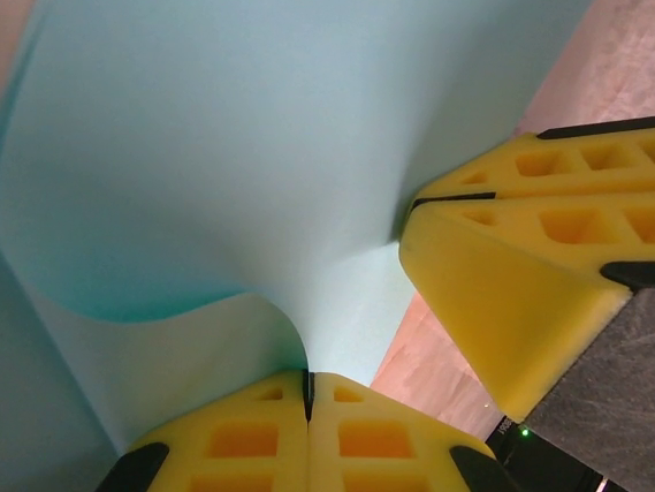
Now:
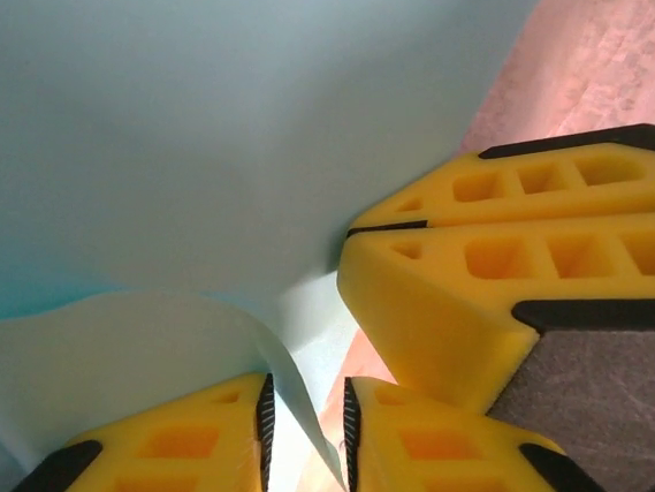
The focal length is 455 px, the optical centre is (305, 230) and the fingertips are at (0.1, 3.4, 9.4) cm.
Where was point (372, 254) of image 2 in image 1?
[445, 220]
